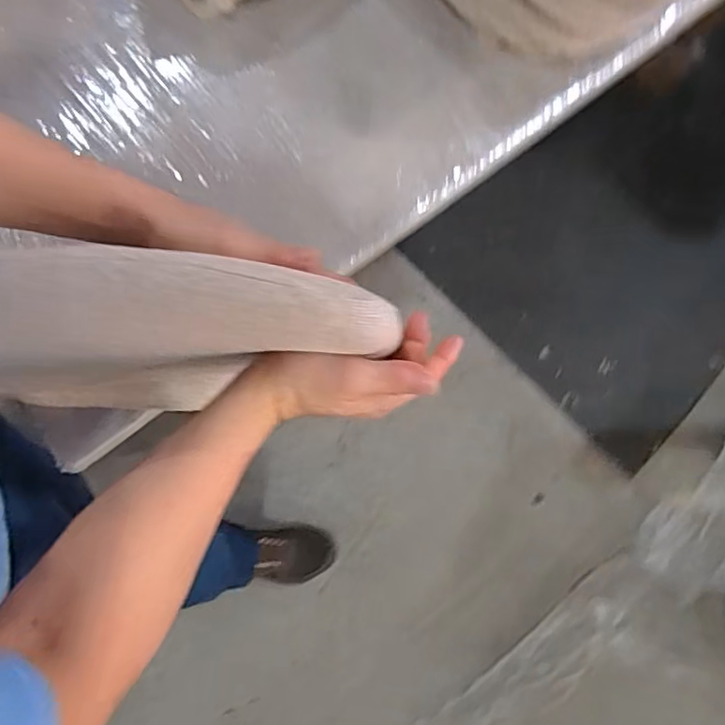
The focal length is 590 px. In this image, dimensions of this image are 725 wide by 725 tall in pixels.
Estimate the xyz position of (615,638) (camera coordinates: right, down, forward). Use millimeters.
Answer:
(476, 517, 1179)

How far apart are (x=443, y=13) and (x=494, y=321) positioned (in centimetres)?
82.9

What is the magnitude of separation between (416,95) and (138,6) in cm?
36.3

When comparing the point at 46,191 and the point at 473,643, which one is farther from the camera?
the point at 473,643

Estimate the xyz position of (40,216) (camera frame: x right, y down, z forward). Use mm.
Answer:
(-221, -101, 390)

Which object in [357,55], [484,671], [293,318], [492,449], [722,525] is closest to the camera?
[293,318]

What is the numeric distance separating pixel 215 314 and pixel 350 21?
50.1 cm

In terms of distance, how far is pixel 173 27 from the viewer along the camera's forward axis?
2.235 ft

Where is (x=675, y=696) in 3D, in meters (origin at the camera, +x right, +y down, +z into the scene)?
(0.585, 0.623, 1.182)

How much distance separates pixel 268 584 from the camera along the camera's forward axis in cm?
126.3

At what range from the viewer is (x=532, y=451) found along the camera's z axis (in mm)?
1296

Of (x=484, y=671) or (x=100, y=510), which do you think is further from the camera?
(x=484, y=671)

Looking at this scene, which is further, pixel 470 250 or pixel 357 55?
pixel 470 250

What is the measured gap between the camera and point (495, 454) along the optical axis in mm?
1316

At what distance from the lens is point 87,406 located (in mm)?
550

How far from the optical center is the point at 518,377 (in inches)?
52.04

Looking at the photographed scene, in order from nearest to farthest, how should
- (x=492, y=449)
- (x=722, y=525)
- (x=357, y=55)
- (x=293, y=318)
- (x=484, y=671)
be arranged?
(x=293, y=318), (x=357, y=55), (x=722, y=525), (x=484, y=671), (x=492, y=449)

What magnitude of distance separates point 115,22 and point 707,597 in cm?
139.0

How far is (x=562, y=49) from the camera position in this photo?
0.620 meters

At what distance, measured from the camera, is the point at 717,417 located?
1.315 m

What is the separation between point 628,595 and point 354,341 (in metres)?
1.045

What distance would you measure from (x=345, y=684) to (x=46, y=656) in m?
0.958

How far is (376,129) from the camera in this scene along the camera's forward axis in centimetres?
63.8
